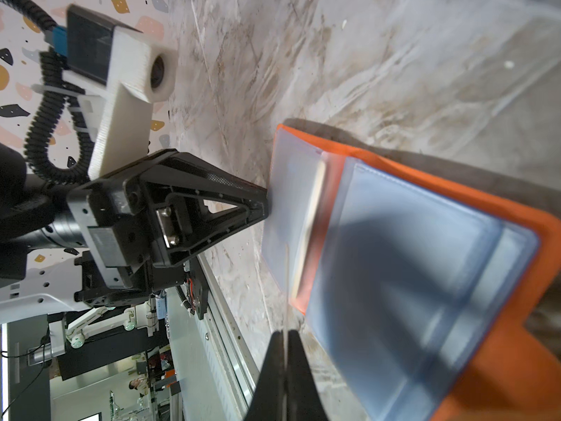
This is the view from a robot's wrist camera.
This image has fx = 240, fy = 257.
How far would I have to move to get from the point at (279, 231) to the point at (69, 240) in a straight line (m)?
I get 0.151 m.

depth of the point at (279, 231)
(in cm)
The depth is 15.8 cm.

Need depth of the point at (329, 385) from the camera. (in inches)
5.7 in from the camera.

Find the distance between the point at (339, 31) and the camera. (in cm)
Around 11.9 cm.

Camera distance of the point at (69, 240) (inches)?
The depth is 6.8 in.

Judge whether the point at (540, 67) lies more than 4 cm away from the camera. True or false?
True.

